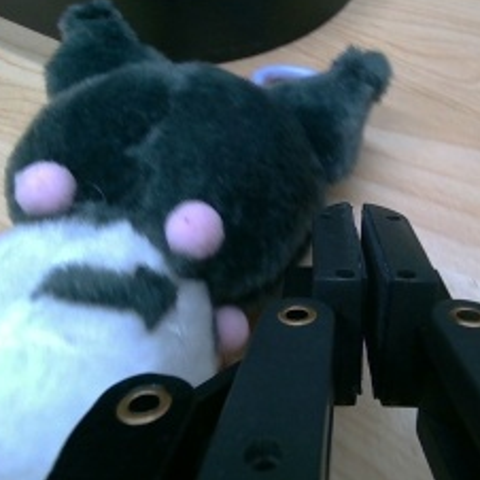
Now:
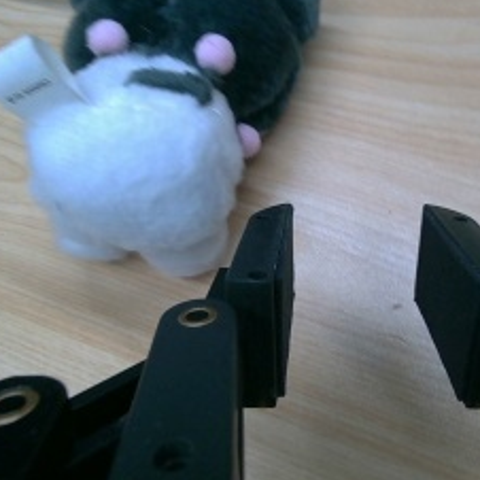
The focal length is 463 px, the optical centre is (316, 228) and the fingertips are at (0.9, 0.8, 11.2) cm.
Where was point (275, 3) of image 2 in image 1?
[301, 137]
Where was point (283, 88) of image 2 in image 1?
[293, 255]
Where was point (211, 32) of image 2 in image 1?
[193, 200]
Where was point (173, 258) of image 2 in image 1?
out of view
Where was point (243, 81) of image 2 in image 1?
[233, 260]
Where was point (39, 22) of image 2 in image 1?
[31, 83]
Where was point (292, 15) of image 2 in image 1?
[322, 152]
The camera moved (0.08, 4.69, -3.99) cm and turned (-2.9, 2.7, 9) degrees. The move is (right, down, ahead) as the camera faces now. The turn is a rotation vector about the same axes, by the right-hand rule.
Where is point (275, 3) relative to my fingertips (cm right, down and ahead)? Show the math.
Same point in image 1: (301, 137)
Lens distortion: small
Corrected for the turn = (301, 137) rotated by (2.9, -2.7, -9) degrees = (263, 117)
Disparity in y = 117 - 3 = 114 px
Pixels from centre = 117 - 228 = -111 px
Depth = (focal length × move down - pixels from centre × move ahead) / disparity = (463 × 4.69 - (-111) × (-3.99)) / 114 = (2171.47 - 442.89) / 114 = 1728.58 / 114 = 15.2 cm
Right of the camera = (x - centre x) × depth / focal length = (275 - 316) × 15.2 / 463 = -1.3 cm
Down from the camera = (y - centre y) × depth / focal length = (3 - 228) × 15.2 / 463 = -7.4 cm
From the fingertips = (right, down, depth) - fingertips = (-1.3, -7.4, 15.2) - (0.9, 0.8, 11.2) = (-2.2, -8.2, 4.0) cm
Would closing now pinch that exact spot? no
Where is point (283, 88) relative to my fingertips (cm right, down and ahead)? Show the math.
Same point in image 1: (293, 255)
Lens distortion: small
Corrected for the turn = (293, 255) rotated by (2.9, -2.7, -9) degrees = (274, 237)
Disparity in y = 237 - 88 = 149 px
Pixels from centre = 237 - 228 = 9 px
Depth = (focal length × move down - pixels from centre × move ahead) / disparity = (463 × 4.69 - 9 × (-3.99)) / 149 = (2171.47 - (-35.91)) / 149 = 2207.38 / 149 = 14.8 cm
Right of the camera = (x - centre x) × depth / focal length = (283 - 316) × 14.8 / 463 = -1.1 cm
Down from the camera = (y - centre y) × depth / focal length = (88 - 228) × 14.8 / 463 = -4.5 cm
From the fingertips = (right, down, depth) - fingertips = (-1.1, -4.5, 14.8) - (0.9, 0.8, 11.2) = (-2.0, -5.3, 3.6) cm
Would closing now pinch that exact spot? no
